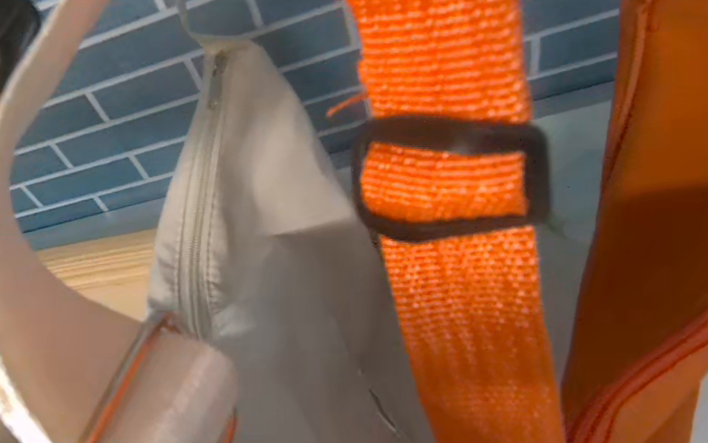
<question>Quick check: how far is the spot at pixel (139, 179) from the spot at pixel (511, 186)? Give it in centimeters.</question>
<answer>~52 cm.</answer>
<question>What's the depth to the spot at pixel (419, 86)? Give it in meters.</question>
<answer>~0.10 m.</answer>
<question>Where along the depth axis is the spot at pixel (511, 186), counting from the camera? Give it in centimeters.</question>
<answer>~11 cm.</answer>
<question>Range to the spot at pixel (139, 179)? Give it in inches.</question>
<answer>~23 in.</answer>
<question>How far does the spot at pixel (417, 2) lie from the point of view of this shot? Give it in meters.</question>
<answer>~0.09 m.</answer>
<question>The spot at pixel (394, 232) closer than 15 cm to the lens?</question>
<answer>Yep.</answer>
